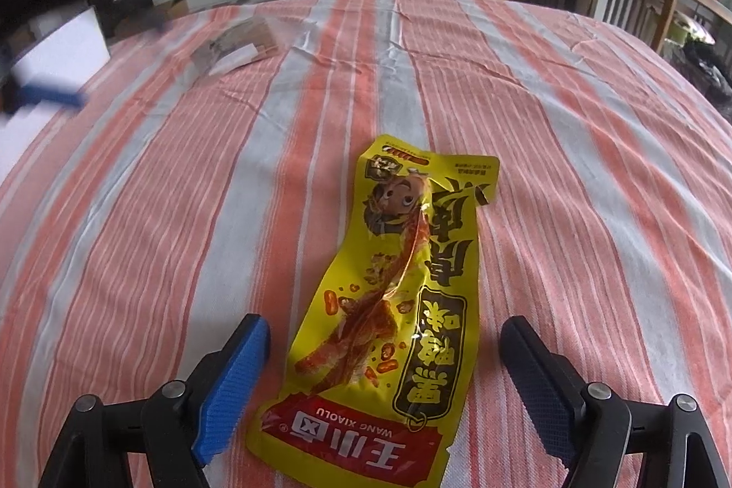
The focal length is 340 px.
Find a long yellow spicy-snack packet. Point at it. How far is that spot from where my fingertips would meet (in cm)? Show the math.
Where the fingertips would meet: pixel (382, 324), depth ≈ 12.9 cm
Long yellow spicy-snack packet: pixel (362, 423), depth ≈ 9.0 cm
Ahead = object depth - fingertip depth = 9.0 - 12.9 = -3.9 cm
Right of the fingertips ≈ -0.6 cm
Down from the fingertips ≈ 2.1 cm
Distance = √(ahead² + right² + down²) = √((-3.9)² + (-0.6)² + 2.1²) = 4.5 cm
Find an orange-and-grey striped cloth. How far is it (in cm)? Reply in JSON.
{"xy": [163, 213], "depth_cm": 15.2}
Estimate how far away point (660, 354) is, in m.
0.099
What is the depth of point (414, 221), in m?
0.130
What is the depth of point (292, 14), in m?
0.335
